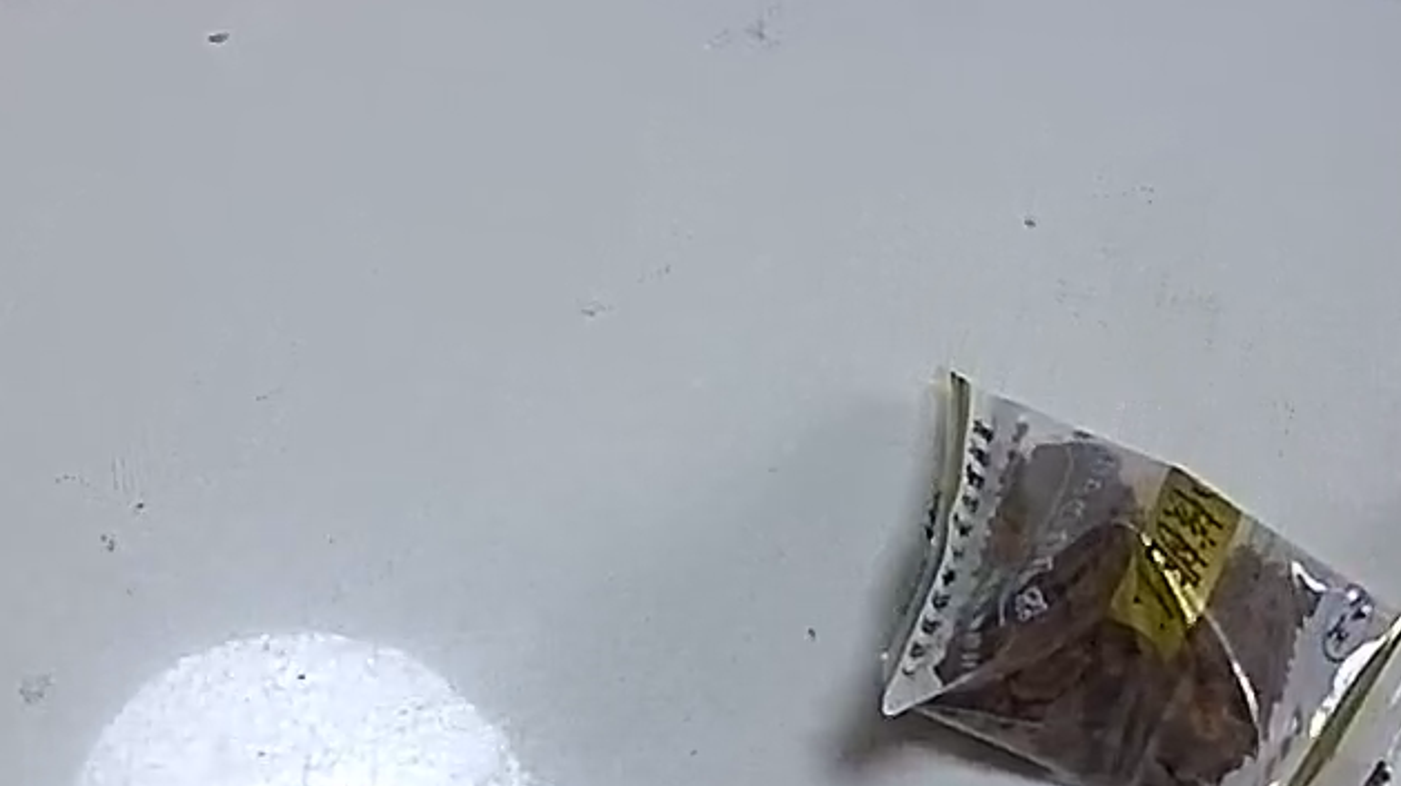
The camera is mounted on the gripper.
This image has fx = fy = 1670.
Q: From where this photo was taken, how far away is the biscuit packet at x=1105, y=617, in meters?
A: Approximately 0.191 m
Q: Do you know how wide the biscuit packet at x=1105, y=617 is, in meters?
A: Approximately 0.040 m
